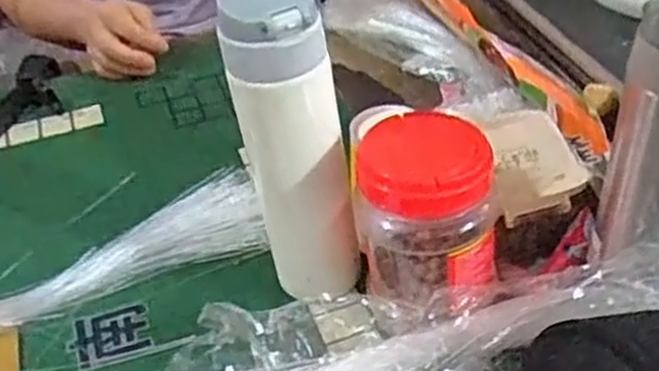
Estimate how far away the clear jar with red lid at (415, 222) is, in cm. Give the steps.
Edges: (424, 110), (424, 310)
True size ≈ 12.9 cm
Size in pixels = 310 - 110 = 200 px
Focal length ≈ 790 px
Distance = focal length * true size / size in pixels = 790 * 12.9 / 200 = 51.0 cm
